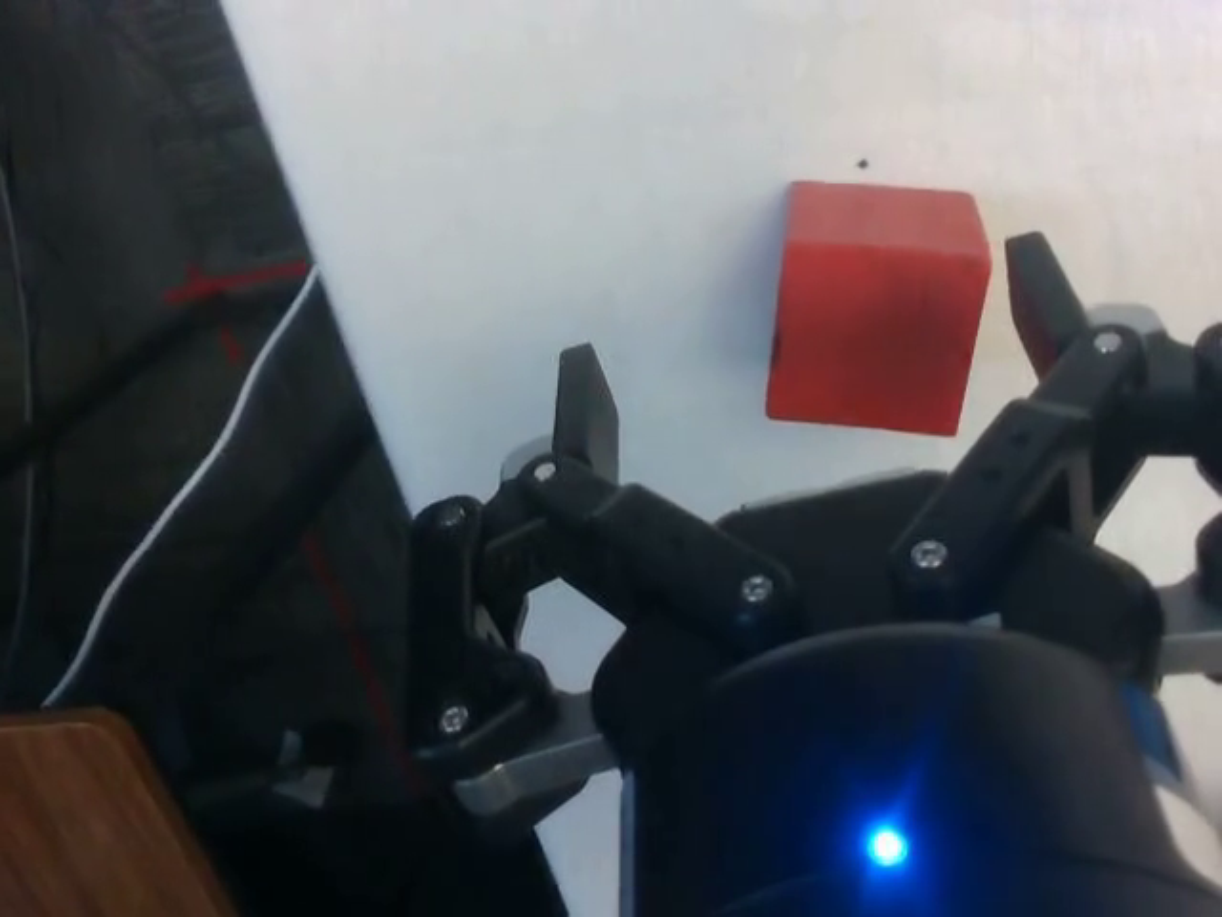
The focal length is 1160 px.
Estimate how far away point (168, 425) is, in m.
1.391
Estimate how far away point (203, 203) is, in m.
1.242
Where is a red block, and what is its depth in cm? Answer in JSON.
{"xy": [879, 308], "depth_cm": 28.2}
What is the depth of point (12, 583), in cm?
156.4
